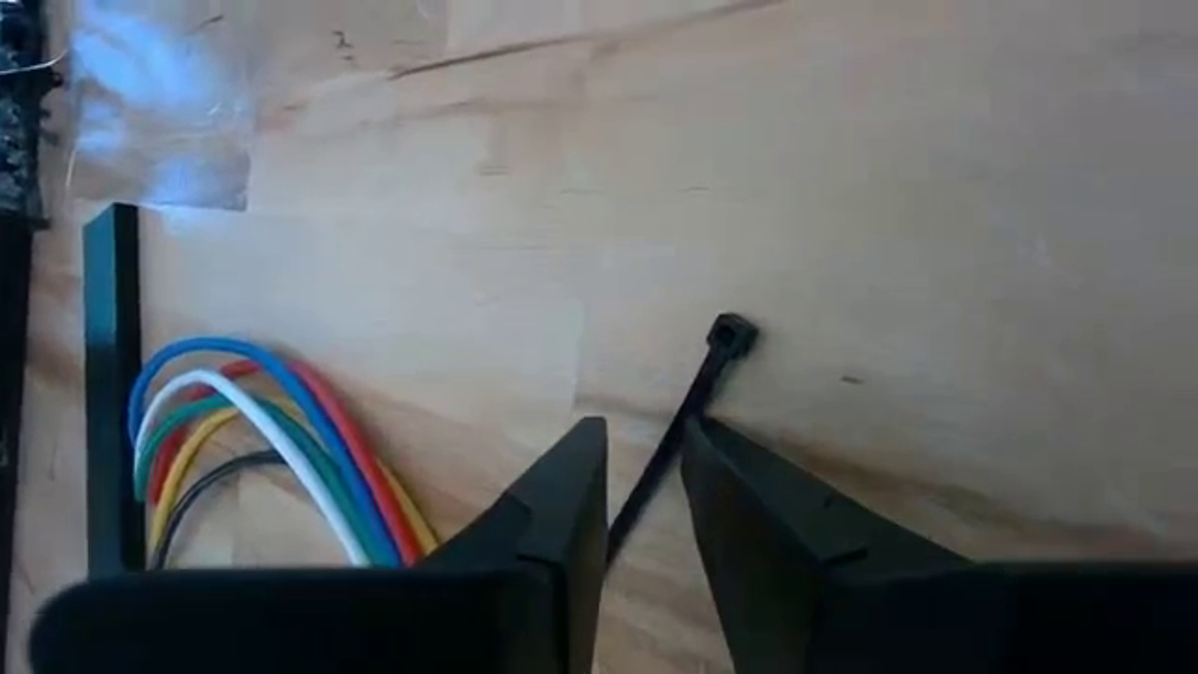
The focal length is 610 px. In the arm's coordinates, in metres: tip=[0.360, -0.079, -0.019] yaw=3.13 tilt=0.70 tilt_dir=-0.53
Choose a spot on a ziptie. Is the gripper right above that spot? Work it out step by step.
Ziptie: at (678, 429)
Where the gripper would land: (659, 449)
Error right in the picture ≈ 0.011 m
Error up in the picture ≈ 0.006 m
Picture right, in the arm's axes = (cos(yaw), sin(yaw)) = (cos(3.13), sin(3.13)) = (-1.000, 0.012)
Picture up, in the arm's axes = (-sin(yaw), cos(yaw)) = (-0.012, -1.000)
Move = error right × picture right + error up × picture up = 0.011 × (-1.000, 0.012) + 0.006 × (-0.012, -1.000) = (-0.011, -0.006) m
Target = tip + move = (0.360, -0.079) + (-0.011, -0.006) = (0.349, -0.085) m
Length of the move = √((-0.011)² + (-0.006)²) = 0.013 m
Lined up (within 0.02 m)? 0.013 < 0.02, so yes
